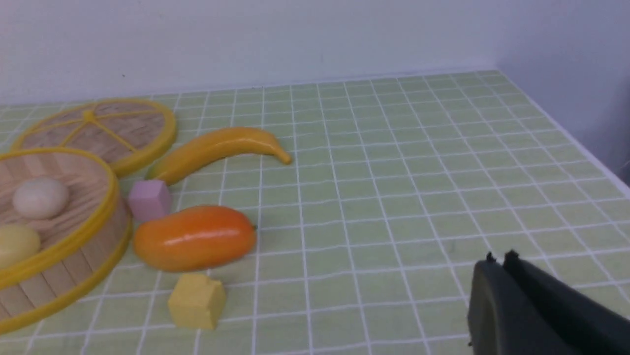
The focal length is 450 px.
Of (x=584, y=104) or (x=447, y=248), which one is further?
(x=584, y=104)

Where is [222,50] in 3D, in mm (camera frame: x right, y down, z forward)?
(-170, -225, 746)

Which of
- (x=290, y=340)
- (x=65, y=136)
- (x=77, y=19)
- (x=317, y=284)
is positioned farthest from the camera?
(x=77, y=19)

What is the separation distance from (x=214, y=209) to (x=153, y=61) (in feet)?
1.382

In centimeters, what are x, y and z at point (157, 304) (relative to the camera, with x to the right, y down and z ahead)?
(-15.6, 11.0, 41.7)

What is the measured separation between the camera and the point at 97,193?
1.629ft

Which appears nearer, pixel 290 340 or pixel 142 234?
pixel 290 340

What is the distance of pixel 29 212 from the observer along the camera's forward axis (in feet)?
1.526

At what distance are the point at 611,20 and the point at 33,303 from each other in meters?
0.915

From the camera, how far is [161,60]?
0.748 meters

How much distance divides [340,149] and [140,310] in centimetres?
32.6

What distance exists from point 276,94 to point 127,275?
40.9 centimetres

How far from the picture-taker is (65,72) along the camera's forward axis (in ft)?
2.445

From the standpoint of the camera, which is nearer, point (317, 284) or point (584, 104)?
point (317, 284)

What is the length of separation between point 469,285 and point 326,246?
5.77 inches

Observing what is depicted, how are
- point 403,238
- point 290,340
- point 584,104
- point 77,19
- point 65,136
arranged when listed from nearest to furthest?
point 290,340 → point 403,238 → point 65,136 → point 77,19 → point 584,104

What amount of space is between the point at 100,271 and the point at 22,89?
497 millimetres

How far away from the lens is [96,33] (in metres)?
0.709

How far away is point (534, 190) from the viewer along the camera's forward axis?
52.8 cm

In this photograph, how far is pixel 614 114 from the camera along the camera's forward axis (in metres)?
0.875

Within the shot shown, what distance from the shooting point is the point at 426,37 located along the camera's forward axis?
761 mm

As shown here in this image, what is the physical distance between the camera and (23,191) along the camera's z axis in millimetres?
464

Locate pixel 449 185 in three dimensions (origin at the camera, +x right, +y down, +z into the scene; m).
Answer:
(0.152, 0.000, 0.544)
